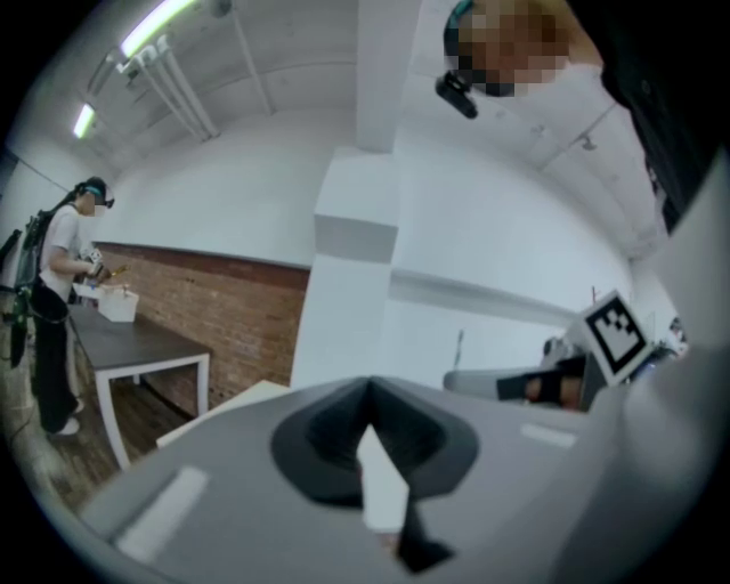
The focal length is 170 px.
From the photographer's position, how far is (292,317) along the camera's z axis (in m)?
1.002

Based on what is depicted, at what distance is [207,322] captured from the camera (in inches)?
37.95

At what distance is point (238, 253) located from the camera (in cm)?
92.1

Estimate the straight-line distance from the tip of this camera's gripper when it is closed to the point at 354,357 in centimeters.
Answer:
74.0

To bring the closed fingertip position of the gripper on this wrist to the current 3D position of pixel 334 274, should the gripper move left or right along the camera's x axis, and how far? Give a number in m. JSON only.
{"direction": "left", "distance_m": 0.170}

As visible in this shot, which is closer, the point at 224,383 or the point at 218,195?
the point at 224,383

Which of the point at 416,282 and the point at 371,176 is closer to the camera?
the point at 371,176

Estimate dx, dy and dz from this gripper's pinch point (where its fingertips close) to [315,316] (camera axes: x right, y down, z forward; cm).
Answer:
(-25.9, 6.6, 71.6)

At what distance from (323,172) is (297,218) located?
1.362ft

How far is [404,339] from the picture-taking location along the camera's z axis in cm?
99.9

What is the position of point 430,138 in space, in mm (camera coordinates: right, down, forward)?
(577, -1385, 1188)

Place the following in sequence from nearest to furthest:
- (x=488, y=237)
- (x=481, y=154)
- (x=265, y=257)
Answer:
(x=265, y=257)
(x=488, y=237)
(x=481, y=154)

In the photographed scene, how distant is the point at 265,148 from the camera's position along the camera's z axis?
3.611 feet

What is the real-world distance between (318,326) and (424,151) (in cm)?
154.6

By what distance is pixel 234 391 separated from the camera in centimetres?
88.9

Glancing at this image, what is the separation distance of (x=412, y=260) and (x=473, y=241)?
474 millimetres

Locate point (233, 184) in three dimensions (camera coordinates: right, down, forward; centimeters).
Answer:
(-104.6, -85.2, 102.0)

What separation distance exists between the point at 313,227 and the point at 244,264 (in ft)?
1.871

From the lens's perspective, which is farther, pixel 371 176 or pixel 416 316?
pixel 416 316

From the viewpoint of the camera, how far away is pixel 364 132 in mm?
773

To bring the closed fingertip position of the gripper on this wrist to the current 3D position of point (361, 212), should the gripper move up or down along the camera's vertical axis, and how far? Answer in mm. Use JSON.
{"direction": "up", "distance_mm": 430}

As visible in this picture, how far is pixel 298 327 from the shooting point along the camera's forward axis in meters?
0.992

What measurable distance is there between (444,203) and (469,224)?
22.0 centimetres

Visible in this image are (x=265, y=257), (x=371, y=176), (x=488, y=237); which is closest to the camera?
(x=371, y=176)

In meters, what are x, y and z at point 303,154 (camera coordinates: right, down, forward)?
(-0.487, -1.079, 1.091)

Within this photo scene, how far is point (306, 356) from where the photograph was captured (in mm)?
789

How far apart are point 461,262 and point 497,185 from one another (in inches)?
37.34
